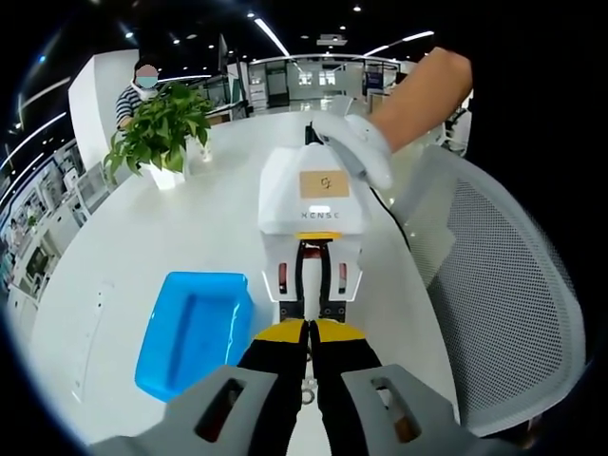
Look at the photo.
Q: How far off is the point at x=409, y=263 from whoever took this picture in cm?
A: 27.5 centimeters
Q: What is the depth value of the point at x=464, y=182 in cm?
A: 23.2 centimeters
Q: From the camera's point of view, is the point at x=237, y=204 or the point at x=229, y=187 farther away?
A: The point at x=229, y=187
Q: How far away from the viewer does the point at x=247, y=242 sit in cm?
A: 33.5 centimeters
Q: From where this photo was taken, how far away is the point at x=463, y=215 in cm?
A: 23.0 centimeters
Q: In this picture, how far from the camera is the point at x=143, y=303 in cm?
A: 23.4 centimeters
